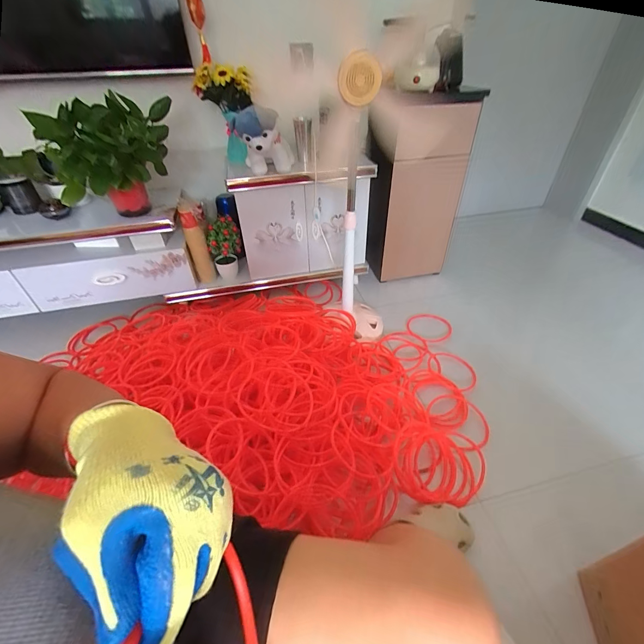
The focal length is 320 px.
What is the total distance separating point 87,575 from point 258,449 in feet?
2.058

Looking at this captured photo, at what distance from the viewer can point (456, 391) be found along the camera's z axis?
994mm

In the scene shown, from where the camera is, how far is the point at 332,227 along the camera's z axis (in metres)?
1.268

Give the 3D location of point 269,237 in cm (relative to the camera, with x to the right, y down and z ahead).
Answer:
(-20.3, -32.5, 124.6)

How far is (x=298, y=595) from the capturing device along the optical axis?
11.68 inches

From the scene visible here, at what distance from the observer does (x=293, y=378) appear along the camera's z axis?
33.09 inches

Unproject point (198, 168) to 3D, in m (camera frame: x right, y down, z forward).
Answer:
(-0.495, -0.615, 1.294)

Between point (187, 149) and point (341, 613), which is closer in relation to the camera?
point (341, 613)

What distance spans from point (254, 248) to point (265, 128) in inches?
16.83

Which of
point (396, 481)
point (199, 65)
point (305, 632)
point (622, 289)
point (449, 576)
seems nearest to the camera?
point (305, 632)

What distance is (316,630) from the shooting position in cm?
28.2

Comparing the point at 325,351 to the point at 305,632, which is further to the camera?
the point at 325,351

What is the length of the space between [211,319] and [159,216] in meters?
0.390

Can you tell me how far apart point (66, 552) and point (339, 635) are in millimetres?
240

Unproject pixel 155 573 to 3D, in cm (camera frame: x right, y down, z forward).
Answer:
(-8.3, 12.6, 16.2)

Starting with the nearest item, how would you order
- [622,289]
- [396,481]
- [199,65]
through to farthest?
[396,481]
[199,65]
[622,289]

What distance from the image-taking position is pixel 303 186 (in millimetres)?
1105

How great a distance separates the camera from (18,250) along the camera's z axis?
1142 millimetres

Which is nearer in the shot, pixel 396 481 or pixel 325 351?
pixel 396 481

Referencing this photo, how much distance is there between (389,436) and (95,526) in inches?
28.32

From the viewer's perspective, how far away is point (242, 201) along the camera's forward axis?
1.158 meters

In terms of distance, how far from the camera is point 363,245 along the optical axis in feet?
4.412

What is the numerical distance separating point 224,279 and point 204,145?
50.8 centimetres
